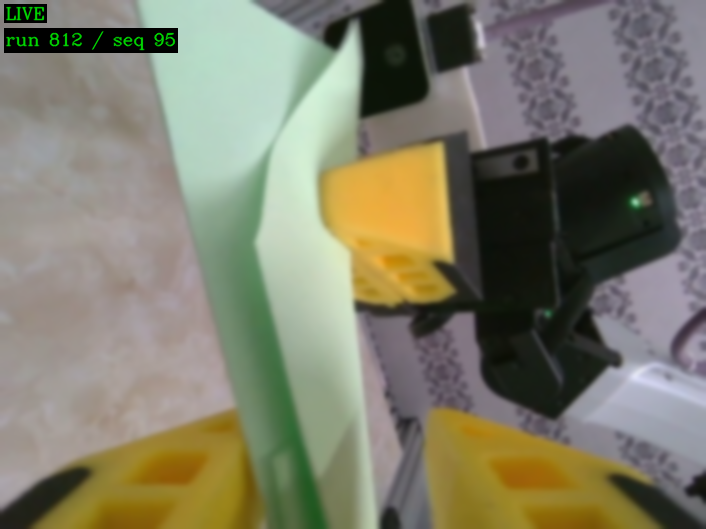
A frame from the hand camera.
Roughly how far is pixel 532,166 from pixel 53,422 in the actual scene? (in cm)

~26.3 cm.

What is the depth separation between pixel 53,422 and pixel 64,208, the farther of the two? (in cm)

~3.8 cm.

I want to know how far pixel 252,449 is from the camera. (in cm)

~6.6 cm.

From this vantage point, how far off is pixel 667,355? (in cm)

~25.9 cm.

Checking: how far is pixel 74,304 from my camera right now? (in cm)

~25.9 cm.

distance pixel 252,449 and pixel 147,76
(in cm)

~39.3 cm.

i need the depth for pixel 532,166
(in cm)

~14.0 cm.

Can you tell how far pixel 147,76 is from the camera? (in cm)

~37.0 cm.

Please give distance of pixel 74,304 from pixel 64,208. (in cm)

~6.2 cm.

